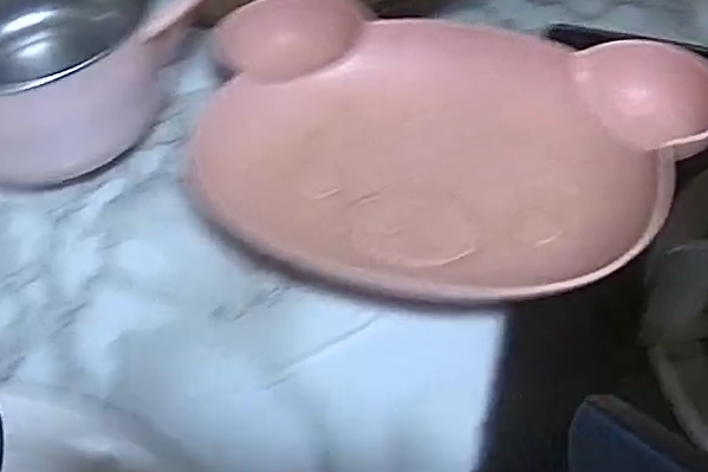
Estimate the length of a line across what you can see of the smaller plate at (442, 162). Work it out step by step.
Physical size ≈ 19.9 cm
Opposite edges: (200, 119), (672, 191)
Apparent size = √((672 − 200)² + (191 − 119)²) = 477 px
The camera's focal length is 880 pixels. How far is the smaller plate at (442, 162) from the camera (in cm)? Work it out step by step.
Distance = focal length × physical size ÷ apparent size = 880 × 19.9 ÷ 477 = 36.7 cm
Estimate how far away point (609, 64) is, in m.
0.38
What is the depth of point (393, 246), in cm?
34.9
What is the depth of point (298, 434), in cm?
30.3
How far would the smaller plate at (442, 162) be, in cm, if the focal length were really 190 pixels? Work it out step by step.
Distance = focal length × physical size ÷ apparent size = 190 × 19.9 ÷ 477 = 7.9 cm
